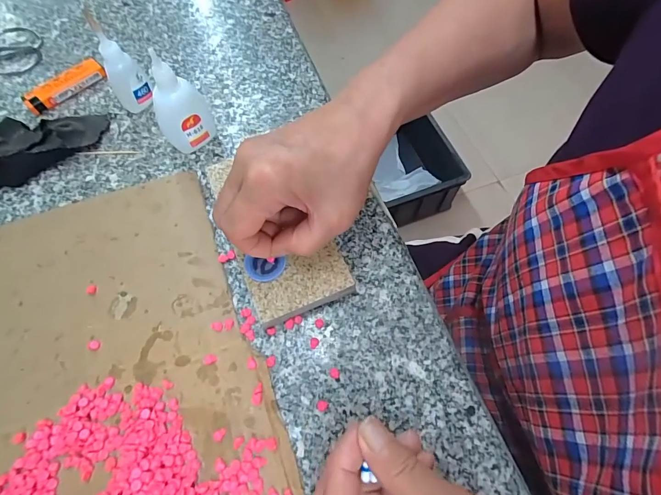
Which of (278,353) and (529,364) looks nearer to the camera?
(529,364)

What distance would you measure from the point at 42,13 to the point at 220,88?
26.2 cm

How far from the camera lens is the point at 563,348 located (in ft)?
0.599

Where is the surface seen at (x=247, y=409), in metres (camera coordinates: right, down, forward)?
(-0.056, 0.109, 0.243)

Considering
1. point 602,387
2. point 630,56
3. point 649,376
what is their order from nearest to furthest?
1. point 649,376
2. point 602,387
3. point 630,56

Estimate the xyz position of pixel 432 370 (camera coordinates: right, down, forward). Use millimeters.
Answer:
(72, 86, 255)

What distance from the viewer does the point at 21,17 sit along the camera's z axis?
1.406 ft

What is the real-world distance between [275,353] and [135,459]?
103 millimetres

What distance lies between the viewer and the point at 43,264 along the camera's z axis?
288mm

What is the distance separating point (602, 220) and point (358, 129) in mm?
134

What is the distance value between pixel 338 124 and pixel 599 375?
18.5cm

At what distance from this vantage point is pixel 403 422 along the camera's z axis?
24.0 centimetres

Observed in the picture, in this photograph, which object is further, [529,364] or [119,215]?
[119,215]

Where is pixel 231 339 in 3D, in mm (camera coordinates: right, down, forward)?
(-72, 67, 263)

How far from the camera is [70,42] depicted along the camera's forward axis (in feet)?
1.340

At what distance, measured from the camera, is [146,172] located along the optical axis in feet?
1.088

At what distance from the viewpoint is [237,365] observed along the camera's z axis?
0.839 ft

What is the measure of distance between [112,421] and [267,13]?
440mm

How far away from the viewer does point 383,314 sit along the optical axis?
273 mm

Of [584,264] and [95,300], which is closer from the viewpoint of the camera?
[584,264]

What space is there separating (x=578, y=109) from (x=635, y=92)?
3.503 ft

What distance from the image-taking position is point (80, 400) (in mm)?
241

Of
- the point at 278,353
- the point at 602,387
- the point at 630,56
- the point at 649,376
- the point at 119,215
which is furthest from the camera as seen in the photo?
the point at 119,215
